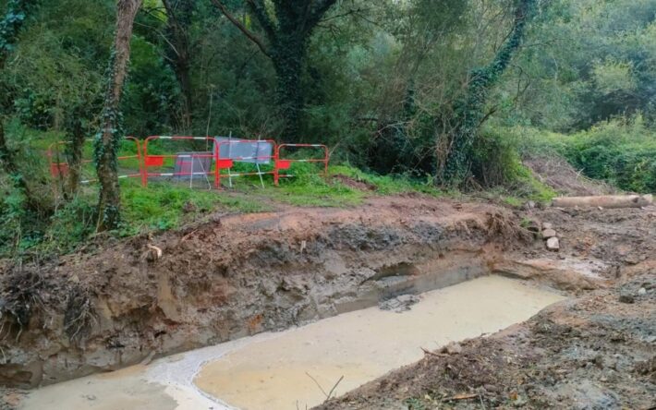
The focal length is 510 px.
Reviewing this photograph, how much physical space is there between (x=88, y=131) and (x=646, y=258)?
37.2 ft

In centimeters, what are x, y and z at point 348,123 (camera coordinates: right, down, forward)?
(62, -244, 1527)

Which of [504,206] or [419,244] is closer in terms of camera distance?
[419,244]

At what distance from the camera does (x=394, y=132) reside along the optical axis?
15.2 m

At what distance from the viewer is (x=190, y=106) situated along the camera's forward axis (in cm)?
1656

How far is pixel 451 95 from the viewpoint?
14.4m

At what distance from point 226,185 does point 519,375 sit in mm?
7920

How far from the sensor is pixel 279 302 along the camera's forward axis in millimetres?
8648

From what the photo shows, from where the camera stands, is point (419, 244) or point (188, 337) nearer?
point (188, 337)

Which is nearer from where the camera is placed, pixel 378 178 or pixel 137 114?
pixel 378 178

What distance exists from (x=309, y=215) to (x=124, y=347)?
158 inches

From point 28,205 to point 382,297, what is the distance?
20.9 feet

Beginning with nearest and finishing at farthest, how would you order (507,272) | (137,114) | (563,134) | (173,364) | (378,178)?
(173,364) < (507,272) < (378,178) < (137,114) < (563,134)

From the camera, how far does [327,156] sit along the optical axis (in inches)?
511

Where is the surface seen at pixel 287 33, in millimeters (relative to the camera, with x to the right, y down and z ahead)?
(-1207, -5145, 15336)

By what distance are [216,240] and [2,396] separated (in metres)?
3.49

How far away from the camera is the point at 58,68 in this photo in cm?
827

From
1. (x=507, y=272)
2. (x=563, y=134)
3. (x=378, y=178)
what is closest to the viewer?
(x=507, y=272)

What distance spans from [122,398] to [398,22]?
13111mm

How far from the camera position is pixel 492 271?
1198cm

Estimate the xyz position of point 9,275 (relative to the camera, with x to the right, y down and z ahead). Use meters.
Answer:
(-4.14, 0.92, 6.64)

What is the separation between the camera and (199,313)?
7.87 metres

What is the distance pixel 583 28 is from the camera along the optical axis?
16.0 meters
